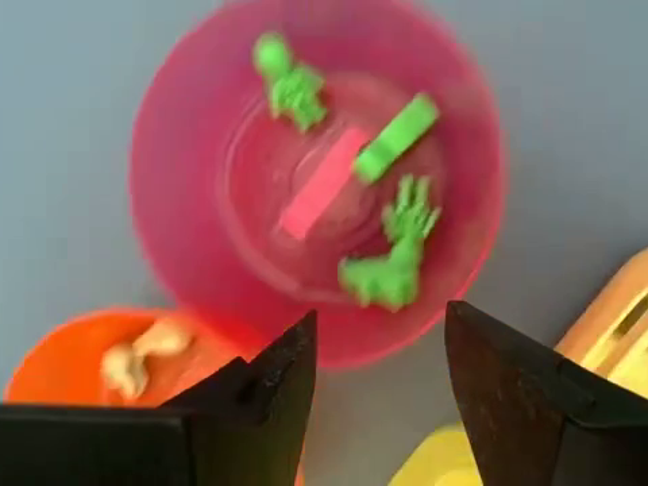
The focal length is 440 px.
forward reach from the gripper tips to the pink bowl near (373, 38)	0.062 m
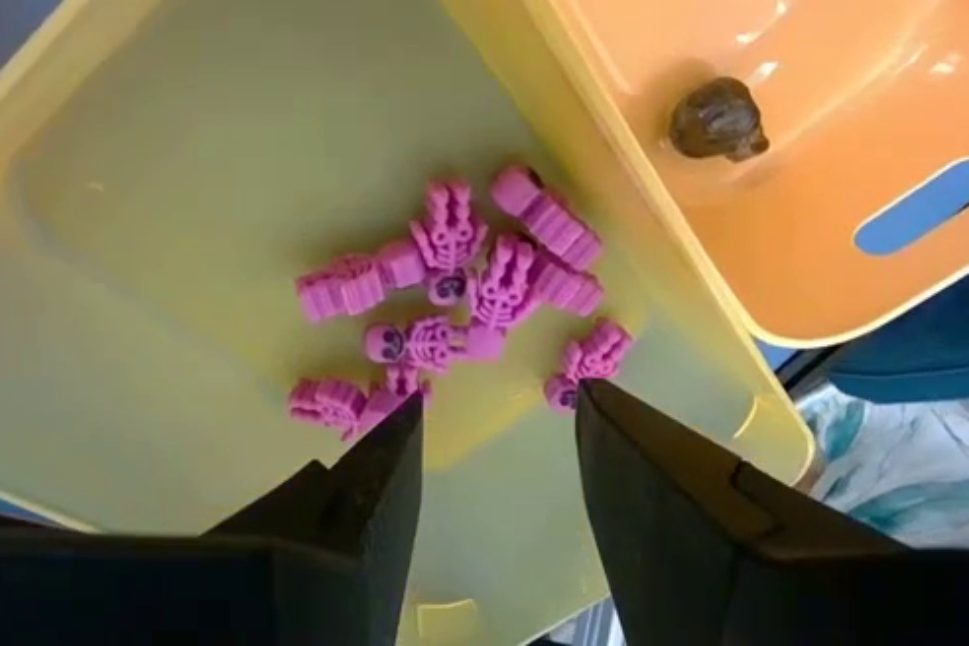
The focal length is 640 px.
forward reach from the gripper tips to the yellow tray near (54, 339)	0.059 m
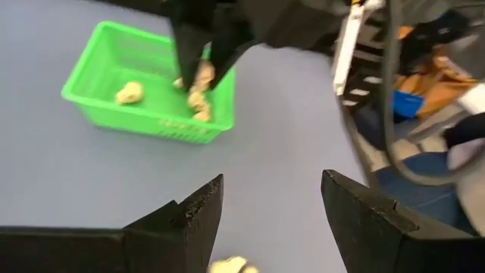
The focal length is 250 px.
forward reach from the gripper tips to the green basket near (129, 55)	0.215 m
